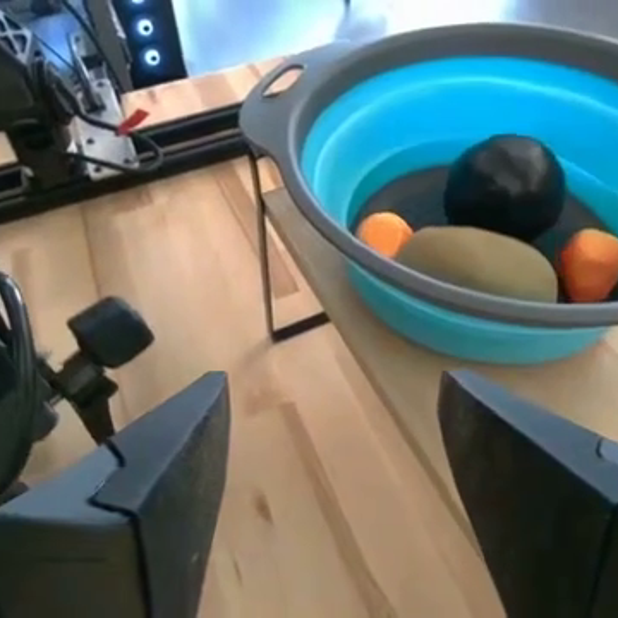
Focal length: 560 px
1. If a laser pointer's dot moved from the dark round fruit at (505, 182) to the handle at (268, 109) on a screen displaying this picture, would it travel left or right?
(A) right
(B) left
B
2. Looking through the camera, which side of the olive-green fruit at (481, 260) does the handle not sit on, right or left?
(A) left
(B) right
B
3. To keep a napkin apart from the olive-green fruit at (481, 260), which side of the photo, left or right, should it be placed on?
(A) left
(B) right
A
